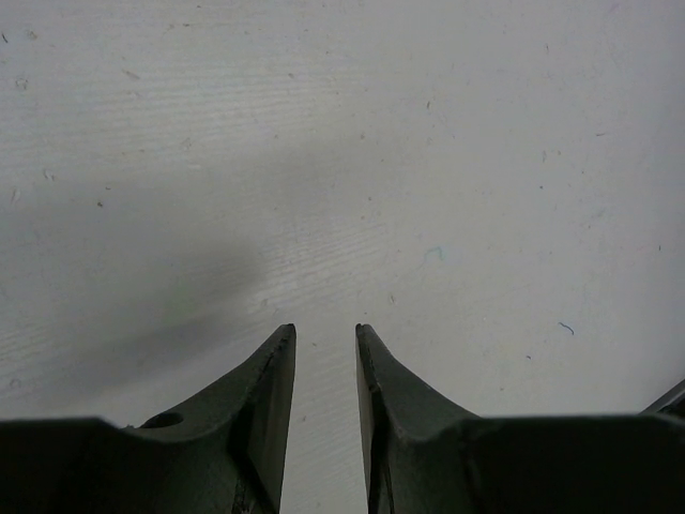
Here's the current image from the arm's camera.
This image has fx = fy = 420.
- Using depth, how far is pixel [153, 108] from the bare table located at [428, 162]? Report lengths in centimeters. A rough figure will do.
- Roughly 14 cm.
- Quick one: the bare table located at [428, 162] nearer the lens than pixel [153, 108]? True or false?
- False
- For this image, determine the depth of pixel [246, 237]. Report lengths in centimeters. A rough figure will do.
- I'd estimate 18 cm.
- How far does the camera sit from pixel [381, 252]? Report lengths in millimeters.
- It's 220 mm away.
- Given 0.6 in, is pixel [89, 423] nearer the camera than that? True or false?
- False
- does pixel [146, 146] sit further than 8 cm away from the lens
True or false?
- True
